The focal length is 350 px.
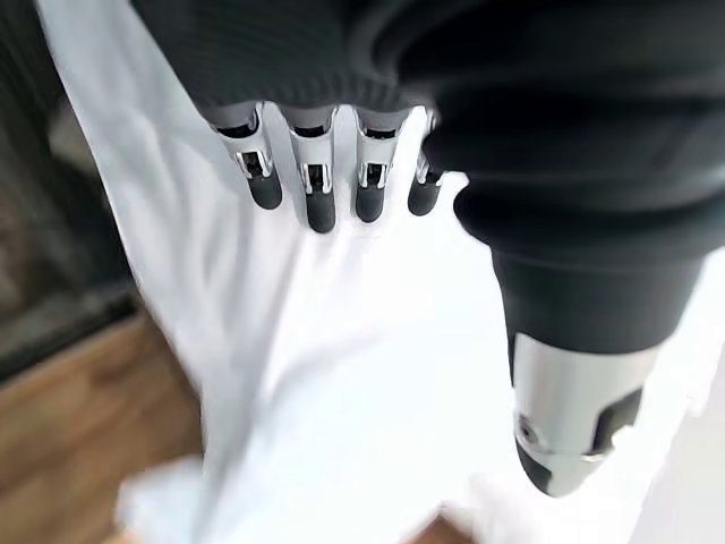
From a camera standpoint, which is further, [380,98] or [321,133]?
[321,133]

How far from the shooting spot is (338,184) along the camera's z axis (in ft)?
0.583

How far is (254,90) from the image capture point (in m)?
0.079

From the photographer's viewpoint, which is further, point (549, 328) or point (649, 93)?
point (549, 328)

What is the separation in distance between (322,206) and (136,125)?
96 millimetres

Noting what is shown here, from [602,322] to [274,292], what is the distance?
0.150 meters

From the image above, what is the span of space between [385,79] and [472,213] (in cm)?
3.0

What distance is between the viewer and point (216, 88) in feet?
0.264

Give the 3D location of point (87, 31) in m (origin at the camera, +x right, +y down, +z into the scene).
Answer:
(-0.123, -0.114, 0.153)

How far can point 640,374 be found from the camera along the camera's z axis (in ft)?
0.221

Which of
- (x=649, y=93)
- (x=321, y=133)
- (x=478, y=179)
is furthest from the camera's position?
(x=321, y=133)

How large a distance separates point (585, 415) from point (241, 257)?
0.156 m

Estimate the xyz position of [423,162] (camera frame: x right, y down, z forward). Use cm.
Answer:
(2.3, -5.6, 15.4)

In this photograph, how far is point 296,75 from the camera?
71 mm

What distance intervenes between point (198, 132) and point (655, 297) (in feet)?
0.600

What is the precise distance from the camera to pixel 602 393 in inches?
2.77

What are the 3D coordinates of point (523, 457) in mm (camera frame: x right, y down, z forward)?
(39, 42, 91)

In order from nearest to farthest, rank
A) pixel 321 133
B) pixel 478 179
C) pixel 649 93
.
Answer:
pixel 649 93 < pixel 478 179 < pixel 321 133

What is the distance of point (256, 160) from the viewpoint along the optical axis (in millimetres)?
137

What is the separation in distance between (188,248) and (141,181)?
37mm

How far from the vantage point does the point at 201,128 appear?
0.544 feet

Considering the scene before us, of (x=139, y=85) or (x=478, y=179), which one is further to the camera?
(x=139, y=85)

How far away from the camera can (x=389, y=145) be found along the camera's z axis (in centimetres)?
13.9
